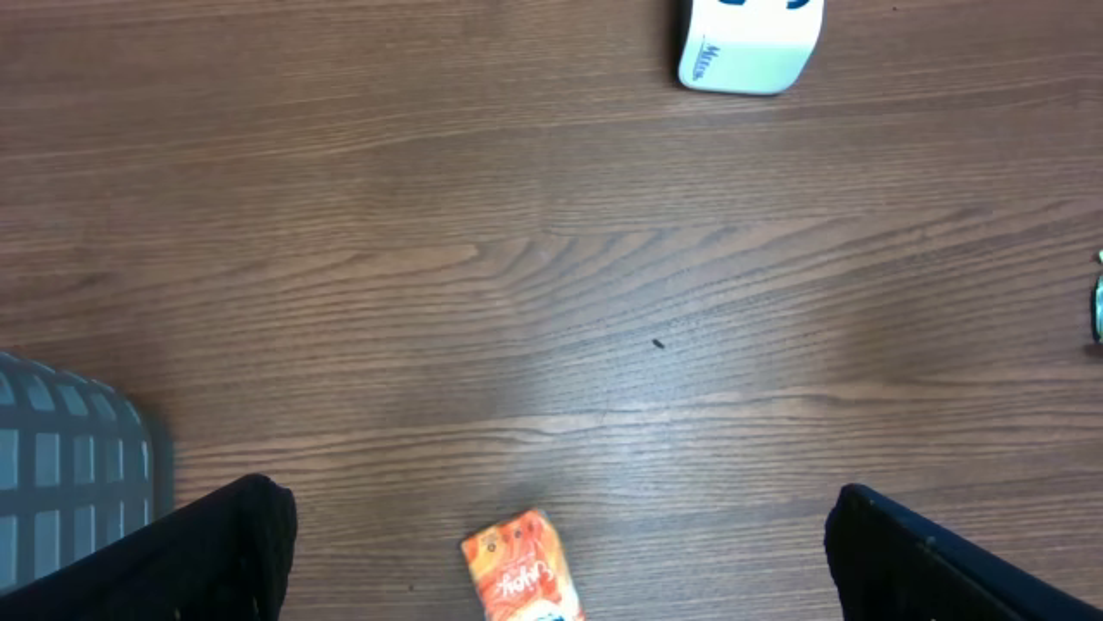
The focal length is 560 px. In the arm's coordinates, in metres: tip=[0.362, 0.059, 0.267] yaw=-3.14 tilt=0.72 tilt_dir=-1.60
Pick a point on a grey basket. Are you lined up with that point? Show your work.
Grey basket: pixel (81, 497)
Spot straight below the gripper: (539, 475)
Error right in the image: about -0.209 m
Error up in the image: about -0.010 m
Image right, in the arm's axes = (cos(yaw), sin(yaw)) = (cos(-3.14), sin(-3.14)) = (-1.000, -0.002)
Image up, in the arm's axes = (-sin(yaw), cos(yaw)) = (0.002, -1.000)
Move = error right * image right + error up * image up = -0.209 * (-1.000, -0.002) + (-0.010) * (0.002, -1.000) = (0.209, 0.010) m
Goal = tip + move = (0.362, 0.059) + (0.209, 0.010) = (0.571, 0.069) m
Length of the move = sqrt(0.209^2 + 0.010^2) = 0.209 m
Lined up (within 0.02 m)? 0.209 >= 0.02, so no
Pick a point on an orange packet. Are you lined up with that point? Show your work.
Orange packet: pixel (514, 554)
Spot straight below the gripper: (539, 475)
Error right in the image: about -0.014 m
Error up in the image: about -0.043 m
Image right, in the arm's axes = (cos(yaw), sin(yaw)) = (cos(-3.14), sin(-3.14)) = (-1.000, -0.002)
Image up, in the arm's axes = (-sin(yaw), cos(yaw)) = (0.002, -1.000)
Move = error right * image right + error up * image up = -0.014 * (-1.000, -0.002) + (-0.043) * (0.002, -1.000) = (0.014, 0.043) m
Goal = tip + move = (0.362, 0.059) + (0.014, 0.043) = (0.376, 0.102) m
Length of the move = sqrt(0.014^2 + 0.043^2) = 0.045 m
Lined up (within 0.02 m)? 0.045 >= 0.02, so no
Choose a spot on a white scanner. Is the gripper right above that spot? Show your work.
White scanner: pixel (748, 37)
Spot straight below the gripper: (539, 475)
Error right in the image: about 0.138 m
Error up in the image: about 0.291 m
Image right, in the arm's axes = (cos(yaw), sin(yaw)) = (cos(-3.14), sin(-3.14)) = (-1.000, -0.002)
Image up, in the arm's axes = (-sin(yaw), cos(yaw)) = (0.002, -1.000)
Move = error right * image right + error up * image up = 0.138 * (-1.000, -0.002) + 0.291 * (0.002, -1.000) = (-0.137, -0.291) m
Goal = tip + move = (0.362, 0.059) + (-0.137, -0.291) = (0.225, -0.232) m
Length of the move = sqrt((-0.137)^2 + (-0.291)^2) = 0.322 m
Lined up (within 0.02 m)? 0.322 >= 0.02, so no
